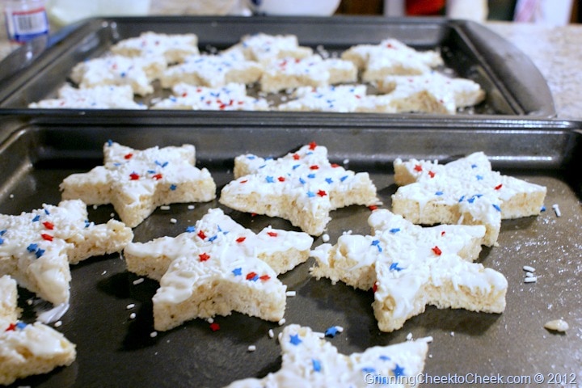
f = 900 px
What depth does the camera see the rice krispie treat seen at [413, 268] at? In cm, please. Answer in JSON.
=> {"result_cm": 36.7}
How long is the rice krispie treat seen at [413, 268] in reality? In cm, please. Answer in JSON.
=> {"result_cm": 8.2}
